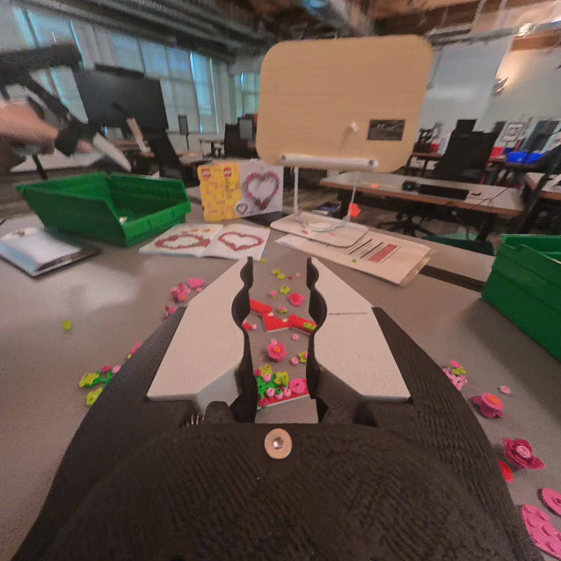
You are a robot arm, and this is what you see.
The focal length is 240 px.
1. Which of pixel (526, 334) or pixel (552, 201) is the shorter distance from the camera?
pixel (526, 334)
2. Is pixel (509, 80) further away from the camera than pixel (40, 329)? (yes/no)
yes
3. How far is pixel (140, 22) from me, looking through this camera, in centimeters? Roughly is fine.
474
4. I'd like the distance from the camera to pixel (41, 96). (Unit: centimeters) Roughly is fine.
34
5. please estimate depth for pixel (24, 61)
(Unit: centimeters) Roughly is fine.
33
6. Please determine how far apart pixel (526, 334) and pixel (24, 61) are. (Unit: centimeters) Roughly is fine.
79
